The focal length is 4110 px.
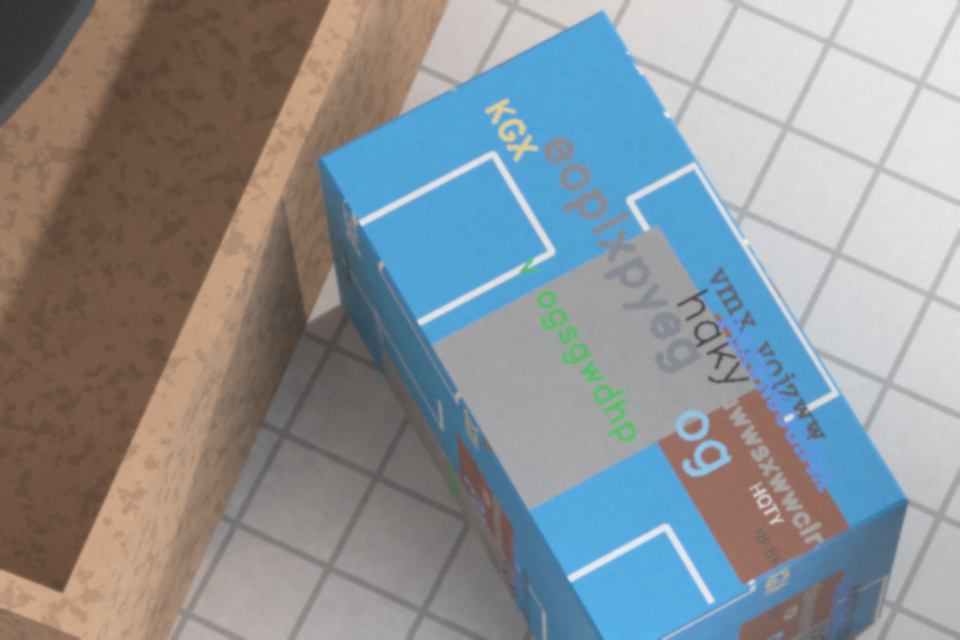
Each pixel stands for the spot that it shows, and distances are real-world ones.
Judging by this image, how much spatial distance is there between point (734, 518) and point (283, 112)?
0.393ft

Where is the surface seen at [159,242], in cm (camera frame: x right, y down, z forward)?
(-6.7, -1.6, 86.1)

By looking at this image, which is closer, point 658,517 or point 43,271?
point 658,517

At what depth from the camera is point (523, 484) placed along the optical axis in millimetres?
759

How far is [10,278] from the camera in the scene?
0.859 meters

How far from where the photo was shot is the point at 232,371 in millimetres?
803

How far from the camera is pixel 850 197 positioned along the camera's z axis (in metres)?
0.864

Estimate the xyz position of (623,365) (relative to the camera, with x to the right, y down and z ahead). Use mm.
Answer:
(27, 8, 767)

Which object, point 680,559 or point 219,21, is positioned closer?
point 680,559

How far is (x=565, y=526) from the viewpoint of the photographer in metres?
0.756

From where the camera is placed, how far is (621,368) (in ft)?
2.515

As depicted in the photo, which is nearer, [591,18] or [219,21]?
[591,18]

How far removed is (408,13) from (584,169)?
80 millimetres

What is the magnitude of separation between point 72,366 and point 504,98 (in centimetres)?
12.3

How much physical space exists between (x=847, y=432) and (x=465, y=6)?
165 mm

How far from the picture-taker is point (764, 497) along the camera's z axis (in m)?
0.757

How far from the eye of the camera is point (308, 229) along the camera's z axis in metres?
0.824

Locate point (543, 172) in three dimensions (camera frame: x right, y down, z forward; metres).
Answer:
(0.012, -0.028, 0.780)

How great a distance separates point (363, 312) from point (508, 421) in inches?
3.01

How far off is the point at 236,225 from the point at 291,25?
0.338ft

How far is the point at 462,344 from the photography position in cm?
76.9
